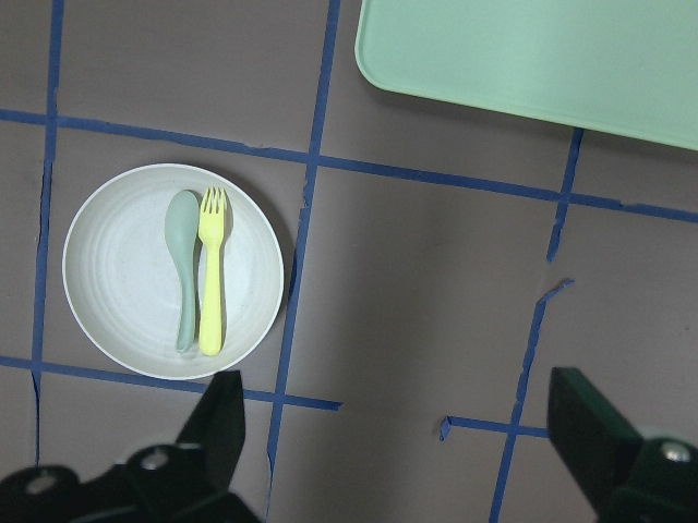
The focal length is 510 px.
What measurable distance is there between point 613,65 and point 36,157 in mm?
534

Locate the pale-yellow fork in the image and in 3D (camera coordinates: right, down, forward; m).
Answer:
[211,272], at (-0.135, 0.012, 0.471)

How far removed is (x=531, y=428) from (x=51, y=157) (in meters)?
0.54

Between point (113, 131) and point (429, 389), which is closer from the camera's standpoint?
point (113, 131)

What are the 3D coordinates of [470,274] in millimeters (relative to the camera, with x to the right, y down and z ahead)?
(109, 14, 494)

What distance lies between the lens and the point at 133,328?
0.50 meters

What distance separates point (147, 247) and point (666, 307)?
0.51 metres

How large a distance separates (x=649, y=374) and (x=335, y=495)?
1.129 feet

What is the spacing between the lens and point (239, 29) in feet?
1.49

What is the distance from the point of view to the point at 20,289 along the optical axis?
19.30 inches

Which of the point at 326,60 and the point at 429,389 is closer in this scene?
the point at 326,60

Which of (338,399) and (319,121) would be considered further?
(338,399)

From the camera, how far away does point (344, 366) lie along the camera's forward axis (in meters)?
0.51

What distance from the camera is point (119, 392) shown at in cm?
51.0

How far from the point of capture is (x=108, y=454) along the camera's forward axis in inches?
20.47

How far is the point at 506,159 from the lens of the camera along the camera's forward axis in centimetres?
47.6

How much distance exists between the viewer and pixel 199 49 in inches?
17.95

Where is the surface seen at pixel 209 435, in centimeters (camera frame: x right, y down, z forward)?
(-3.3, 3.9, 11.4)
